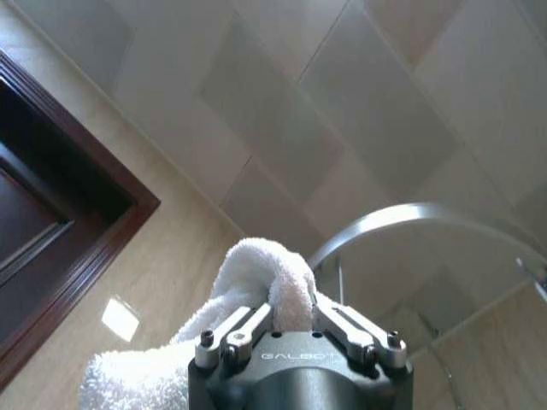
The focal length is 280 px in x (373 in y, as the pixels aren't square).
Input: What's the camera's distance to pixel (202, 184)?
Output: Around 1.29 m.
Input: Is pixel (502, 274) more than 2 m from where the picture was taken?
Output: No
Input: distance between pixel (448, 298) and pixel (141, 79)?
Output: Estimated: 1.53 m.
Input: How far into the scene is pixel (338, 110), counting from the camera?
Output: 1.05 m from the camera.
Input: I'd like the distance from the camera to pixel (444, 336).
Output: 1.32 m or so.
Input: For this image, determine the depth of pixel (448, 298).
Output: Estimated at 1.25 m.
